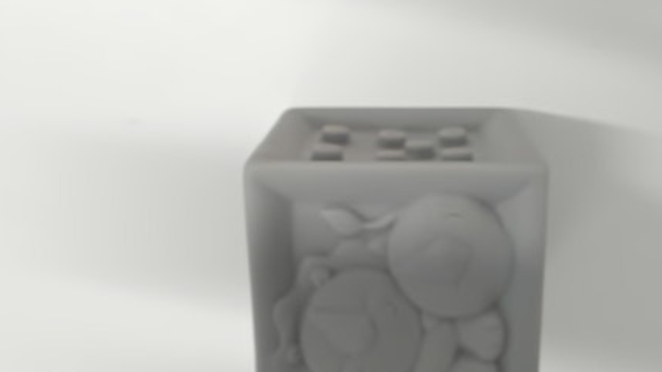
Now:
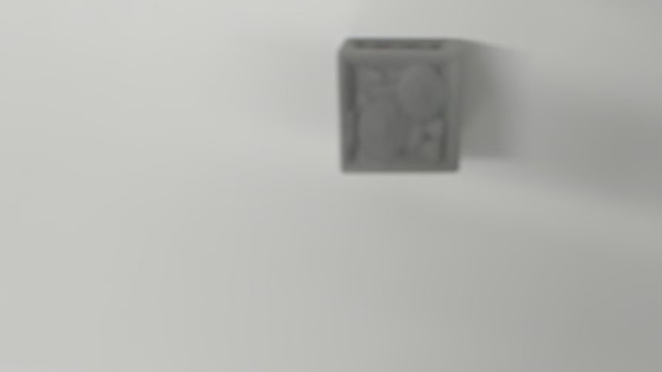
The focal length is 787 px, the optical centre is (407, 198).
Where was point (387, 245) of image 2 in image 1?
out of view
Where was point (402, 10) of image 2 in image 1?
[401, 51]
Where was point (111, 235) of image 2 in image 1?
out of view
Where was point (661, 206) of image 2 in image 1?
out of view
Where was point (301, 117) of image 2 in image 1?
[201, 263]
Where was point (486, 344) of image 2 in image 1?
out of view
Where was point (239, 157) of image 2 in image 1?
[82, 341]
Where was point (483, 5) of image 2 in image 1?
[569, 39]
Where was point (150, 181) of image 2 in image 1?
out of view
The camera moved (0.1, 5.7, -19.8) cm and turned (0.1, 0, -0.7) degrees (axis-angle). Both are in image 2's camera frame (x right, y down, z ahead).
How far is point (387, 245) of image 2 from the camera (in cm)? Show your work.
Match in image 1: out of view, so can't triangulate
Estimated depth ≈ 41.6 cm
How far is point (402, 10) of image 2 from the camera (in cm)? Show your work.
Match in image 1: (401, 51)
Lens distortion: small
Without the rotation = (401, 51) rotated by (-0.1, 0, 0.7) degrees = (403, 52)
Parallax in y = 52 − 10 = 42 px
Pixels from centre = 52 − 198 = -146 px
Depth = (focal length × move down − pixels from centre × move ahead) ÷ parallax = (787 × 5.7 − (-146) × (-19.8)) ÷ 42 = (4485.9 − 2890.8) ÷ 42 = 1595.1 ÷ 42 = 38.0 cm
